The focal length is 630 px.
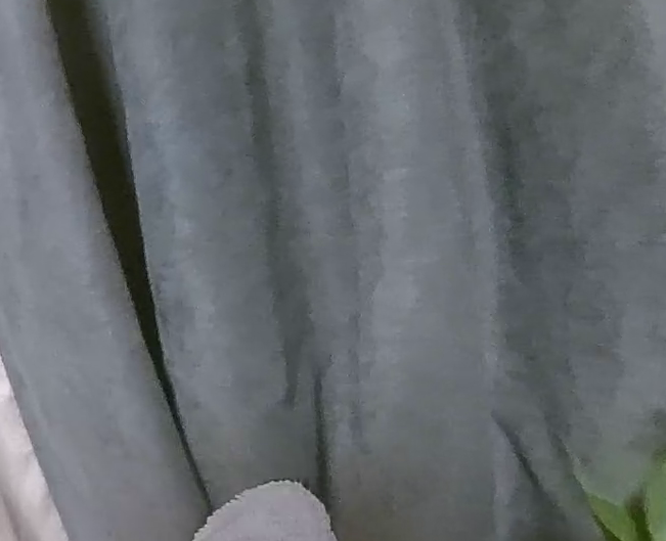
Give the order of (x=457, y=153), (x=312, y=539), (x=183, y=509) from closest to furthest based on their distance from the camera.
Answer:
(x=312, y=539)
(x=457, y=153)
(x=183, y=509)

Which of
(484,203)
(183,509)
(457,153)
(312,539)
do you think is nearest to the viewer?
(312,539)

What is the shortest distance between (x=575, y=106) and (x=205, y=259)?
9.23 inches

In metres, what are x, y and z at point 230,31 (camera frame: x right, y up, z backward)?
(-0.055, 0.148, -0.363)

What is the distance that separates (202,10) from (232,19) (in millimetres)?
21

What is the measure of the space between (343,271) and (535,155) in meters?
0.14

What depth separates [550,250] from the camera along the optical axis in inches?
14.84

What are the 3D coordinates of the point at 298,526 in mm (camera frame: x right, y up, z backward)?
(-6, -48, -112)

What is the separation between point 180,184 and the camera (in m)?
0.34

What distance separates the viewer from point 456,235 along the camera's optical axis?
0.32 meters

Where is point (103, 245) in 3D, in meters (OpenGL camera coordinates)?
(-0.125, 0.017, -0.334)

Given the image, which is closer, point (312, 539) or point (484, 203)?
point (312, 539)

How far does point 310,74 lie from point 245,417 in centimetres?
21.5

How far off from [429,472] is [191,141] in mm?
223

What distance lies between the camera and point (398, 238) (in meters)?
0.31

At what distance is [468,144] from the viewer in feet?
1.31

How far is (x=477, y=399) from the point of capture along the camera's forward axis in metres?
0.34

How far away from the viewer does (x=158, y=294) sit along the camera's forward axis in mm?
360

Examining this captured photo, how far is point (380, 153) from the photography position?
314 mm

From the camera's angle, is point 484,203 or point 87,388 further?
point 484,203

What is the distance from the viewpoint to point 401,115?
31.1cm

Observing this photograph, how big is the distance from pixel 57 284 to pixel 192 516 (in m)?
0.16
